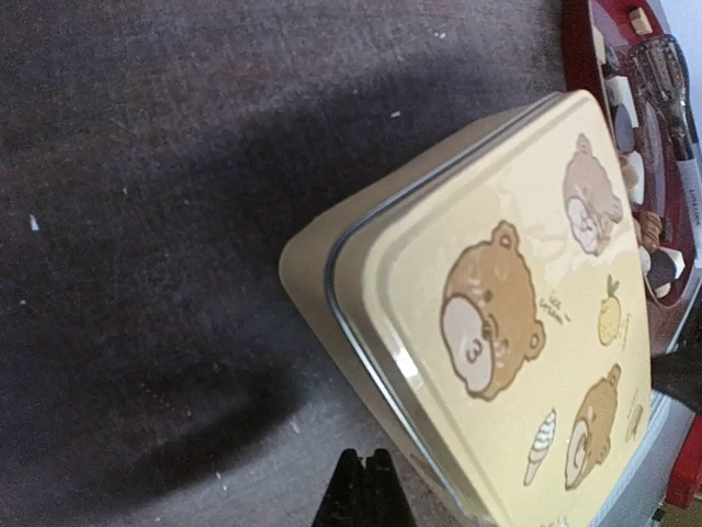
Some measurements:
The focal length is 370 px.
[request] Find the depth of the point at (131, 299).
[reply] 8.8 centimetres.
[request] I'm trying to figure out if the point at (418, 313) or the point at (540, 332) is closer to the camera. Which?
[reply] The point at (418, 313).
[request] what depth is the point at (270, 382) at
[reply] 10.9 centimetres.
